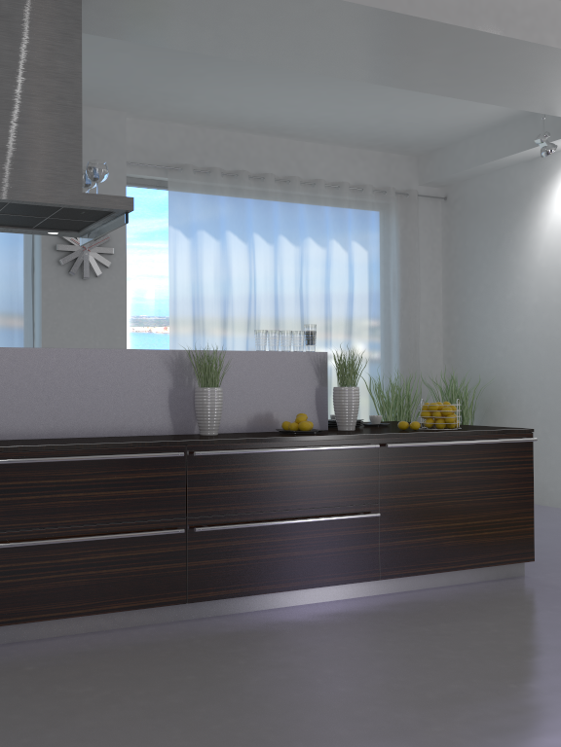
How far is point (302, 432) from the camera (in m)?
4.59
